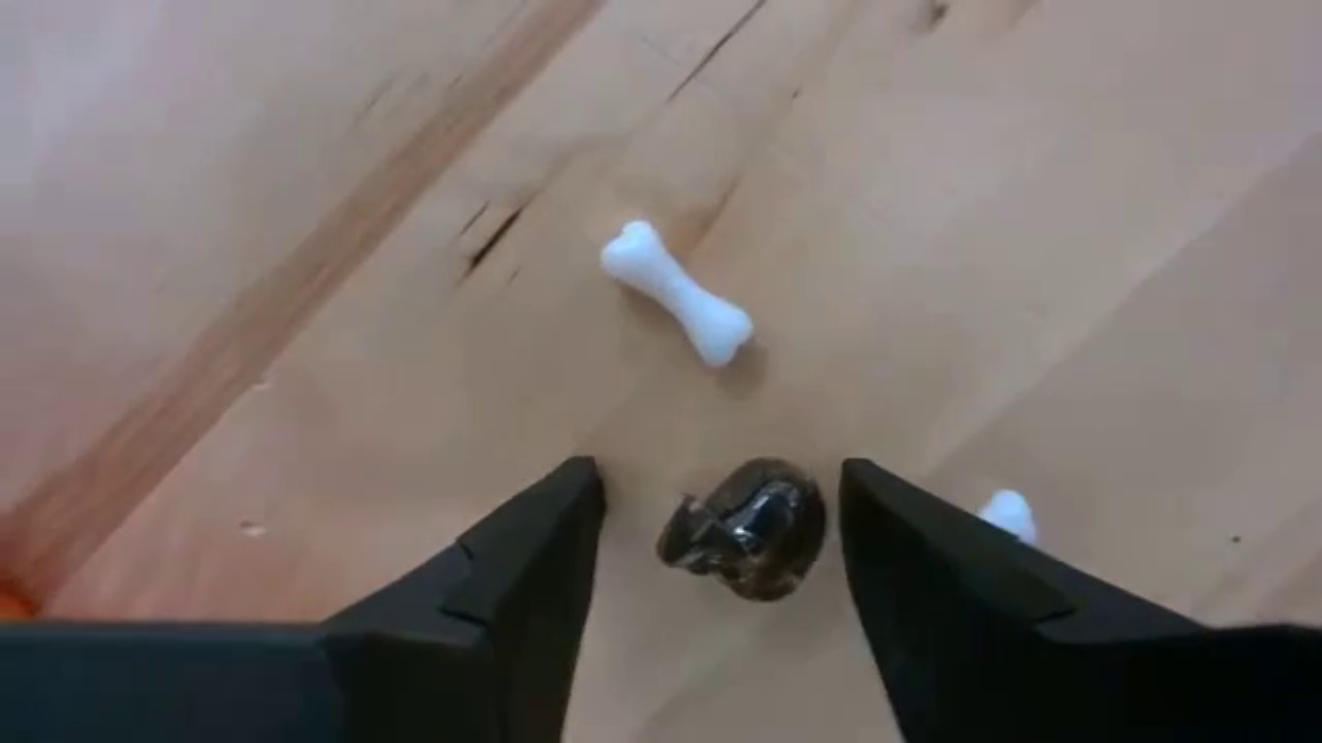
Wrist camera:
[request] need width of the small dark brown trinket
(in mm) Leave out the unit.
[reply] 22
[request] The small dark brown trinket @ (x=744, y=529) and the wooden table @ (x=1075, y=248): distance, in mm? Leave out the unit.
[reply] 67
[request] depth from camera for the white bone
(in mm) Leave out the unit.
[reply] 99
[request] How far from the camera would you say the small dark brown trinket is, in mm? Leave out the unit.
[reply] 96
